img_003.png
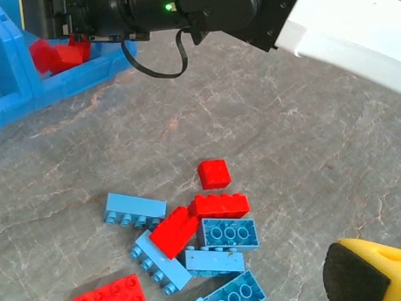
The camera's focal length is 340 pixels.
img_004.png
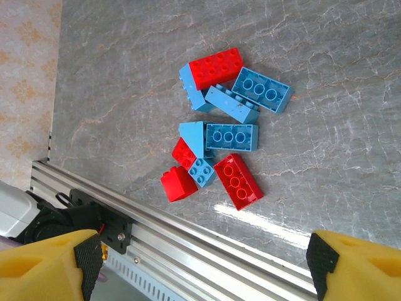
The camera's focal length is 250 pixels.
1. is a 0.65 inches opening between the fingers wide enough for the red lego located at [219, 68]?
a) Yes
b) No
b
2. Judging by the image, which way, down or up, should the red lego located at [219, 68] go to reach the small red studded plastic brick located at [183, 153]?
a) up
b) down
b
